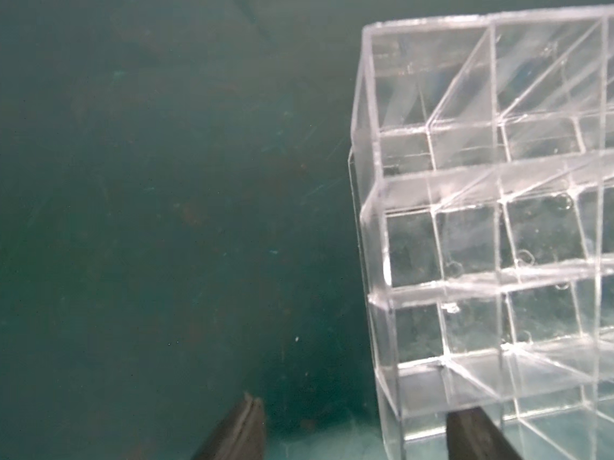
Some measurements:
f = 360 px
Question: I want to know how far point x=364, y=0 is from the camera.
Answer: It's roughly 5.3 inches from the lens.

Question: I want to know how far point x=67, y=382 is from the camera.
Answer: 5.0 inches.

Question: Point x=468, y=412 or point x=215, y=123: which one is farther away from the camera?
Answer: My answer is point x=215, y=123.

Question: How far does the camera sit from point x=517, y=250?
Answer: Estimated at 4.7 inches.

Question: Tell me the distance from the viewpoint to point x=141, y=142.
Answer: It's roughly 5.3 inches from the lens.

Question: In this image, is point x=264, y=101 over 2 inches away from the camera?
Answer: yes

